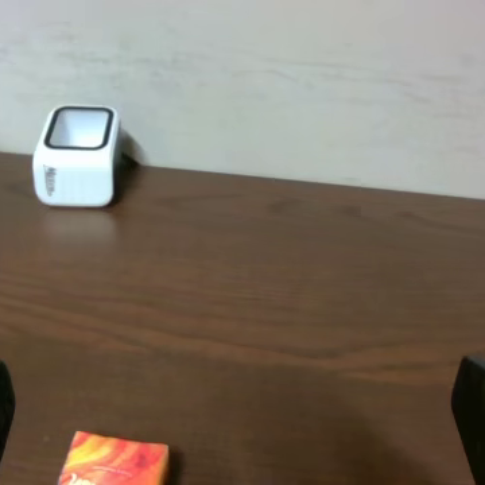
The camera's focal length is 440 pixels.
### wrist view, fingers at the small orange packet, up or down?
Direction: down.

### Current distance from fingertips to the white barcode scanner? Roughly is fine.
Approximately 0.45 m.

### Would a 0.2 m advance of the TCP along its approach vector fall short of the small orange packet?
No

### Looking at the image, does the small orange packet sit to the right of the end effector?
No

